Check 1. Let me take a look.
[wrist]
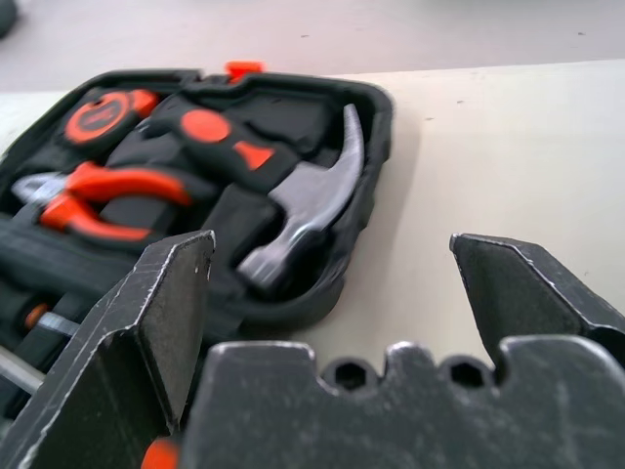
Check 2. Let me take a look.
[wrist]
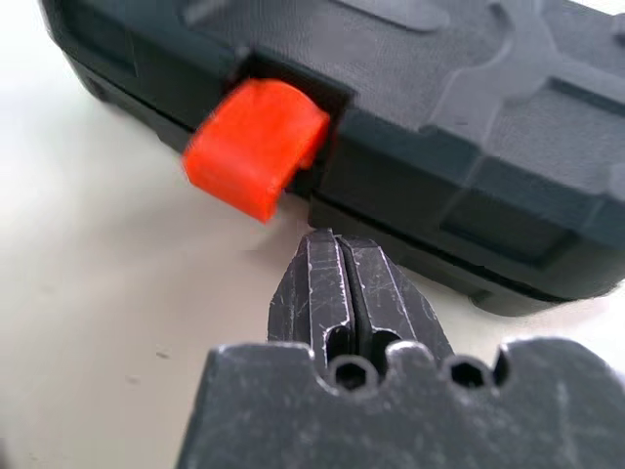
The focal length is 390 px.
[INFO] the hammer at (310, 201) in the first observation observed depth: 17.6 cm
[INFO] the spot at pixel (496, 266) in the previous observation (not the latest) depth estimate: 8.2 cm
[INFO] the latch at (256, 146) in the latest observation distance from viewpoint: 9.7 cm
